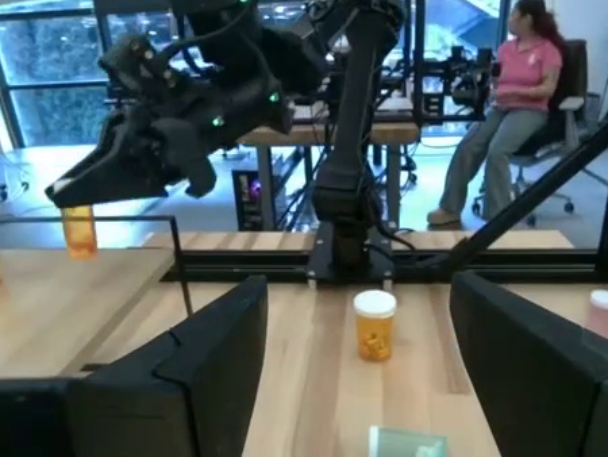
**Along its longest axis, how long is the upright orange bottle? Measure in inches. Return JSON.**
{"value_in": 3}

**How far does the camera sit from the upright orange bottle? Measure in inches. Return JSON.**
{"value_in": 18}

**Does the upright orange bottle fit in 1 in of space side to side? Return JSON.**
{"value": false}

